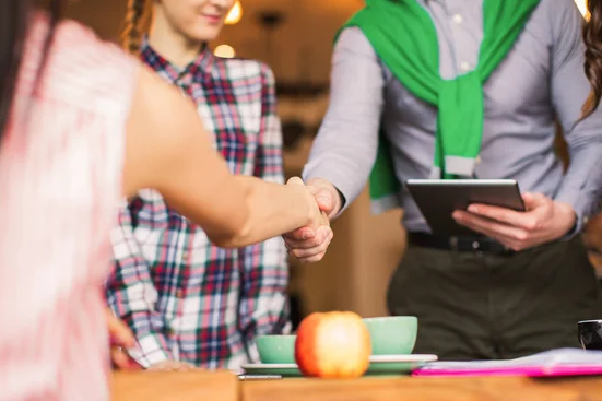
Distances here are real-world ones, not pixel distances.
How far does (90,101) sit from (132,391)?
0.31 meters

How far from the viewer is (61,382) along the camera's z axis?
706 mm

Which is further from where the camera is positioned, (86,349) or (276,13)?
(276,13)

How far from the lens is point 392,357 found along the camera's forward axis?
3.30ft

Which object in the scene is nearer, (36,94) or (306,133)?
(36,94)

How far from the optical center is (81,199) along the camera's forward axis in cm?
70

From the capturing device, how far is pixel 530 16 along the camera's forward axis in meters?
1.90

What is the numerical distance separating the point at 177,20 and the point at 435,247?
30.2 inches

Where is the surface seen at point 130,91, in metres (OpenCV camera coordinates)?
(-0.15, -0.09, 0.74)

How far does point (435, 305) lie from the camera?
1.87m

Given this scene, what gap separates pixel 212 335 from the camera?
71.2 inches

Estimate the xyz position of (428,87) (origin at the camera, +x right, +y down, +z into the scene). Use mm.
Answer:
(276, -243, 1847)

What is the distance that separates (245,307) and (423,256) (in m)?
0.41

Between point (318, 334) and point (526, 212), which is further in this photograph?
point (526, 212)

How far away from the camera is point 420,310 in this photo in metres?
1.88

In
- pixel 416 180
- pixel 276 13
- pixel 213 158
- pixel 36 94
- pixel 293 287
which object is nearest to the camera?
pixel 36 94

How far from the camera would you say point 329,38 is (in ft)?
25.2

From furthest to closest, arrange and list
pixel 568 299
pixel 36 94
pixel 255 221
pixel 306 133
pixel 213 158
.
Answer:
pixel 306 133
pixel 568 299
pixel 255 221
pixel 213 158
pixel 36 94

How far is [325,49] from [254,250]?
20.5 ft

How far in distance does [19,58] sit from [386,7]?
1402mm

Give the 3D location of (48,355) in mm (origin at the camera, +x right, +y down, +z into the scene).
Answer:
(-202, 124, 689)

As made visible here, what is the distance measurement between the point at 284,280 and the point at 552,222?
1.91ft

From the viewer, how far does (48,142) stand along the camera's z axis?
2.28 feet
